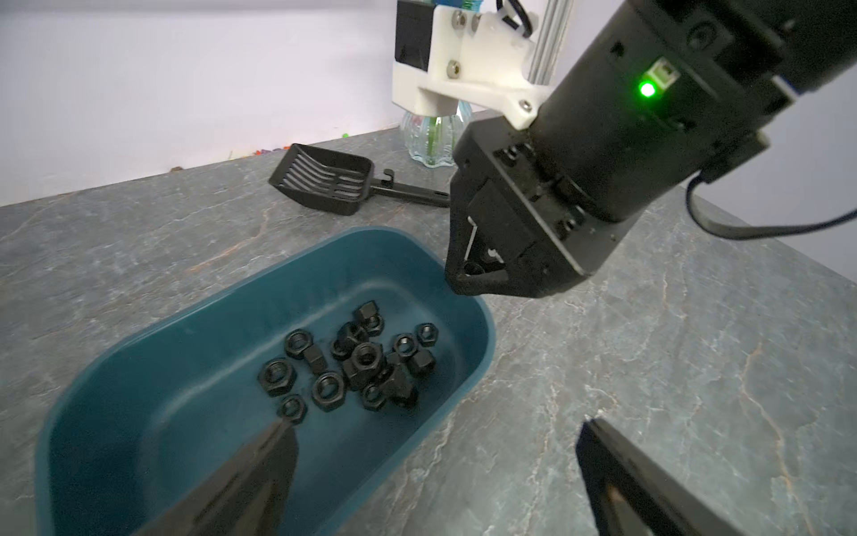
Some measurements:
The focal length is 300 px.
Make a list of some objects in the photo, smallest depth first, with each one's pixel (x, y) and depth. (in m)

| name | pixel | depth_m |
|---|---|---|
| teal plastic bin | [144, 424] | 0.206 |
| black hex nut | [394, 382] | 0.222 |
| black hex nut | [293, 408] | 0.228 |
| black hex nut | [314, 355] | 0.237 |
| black hex nut | [366, 360] | 0.238 |
| black hex nut | [372, 399] | 0.239 |
| black hex nut | [328, 390] | 0.240 |
| black hex nut | [277, 377] | 0.242 |
| black hex nut | [423, 362] | 0.243 |
| black hex nut | [351, 334] | 0.249 |
| black hex nut | [297, 341] | 0.264 |
| black hex nut | [368, 315] | 0.269 |
| black hex nut | [405, 345] | 0.270 |
| black hex nut | [427, 333] | 0.279 |
| black slotted scoop | [315, 178] | 0.412 |

